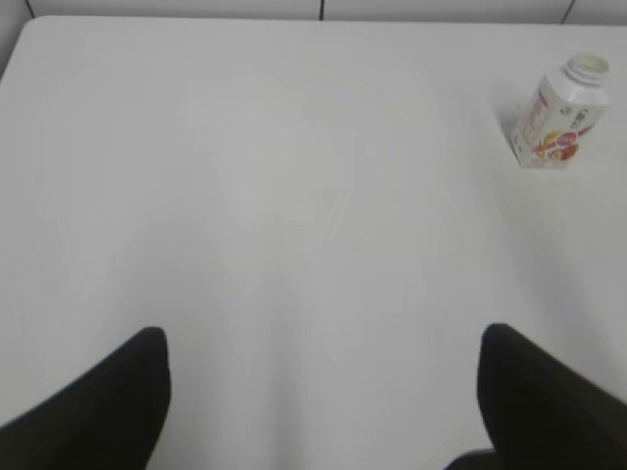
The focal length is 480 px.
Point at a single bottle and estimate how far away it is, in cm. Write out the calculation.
Position in the image: (559, 126)
Edge pixels: (534, 92), (589, 131)
Size in the image = sqrt((589 - 534)^2 + (131 - 92)^2) = 67 px
Physical size: about 5.6 cm
Depth = focal length * physical size / size in the image = 480 * 5.6 / 67 = 40.1 cm
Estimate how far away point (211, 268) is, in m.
0.367
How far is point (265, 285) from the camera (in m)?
0.361
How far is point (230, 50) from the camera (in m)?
0.545
